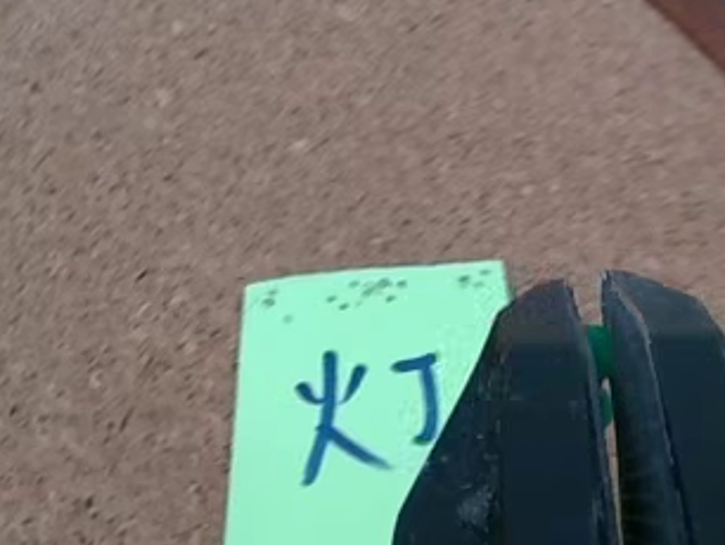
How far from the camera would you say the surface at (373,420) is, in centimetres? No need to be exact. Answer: 16 cm.
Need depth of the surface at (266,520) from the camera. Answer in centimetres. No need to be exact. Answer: 15 cm.
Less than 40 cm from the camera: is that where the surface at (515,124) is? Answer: Yep.
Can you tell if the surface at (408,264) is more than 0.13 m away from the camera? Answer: Yep.
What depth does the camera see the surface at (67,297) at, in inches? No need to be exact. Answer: 7 in.
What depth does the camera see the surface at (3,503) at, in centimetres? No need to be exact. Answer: 16 cm.
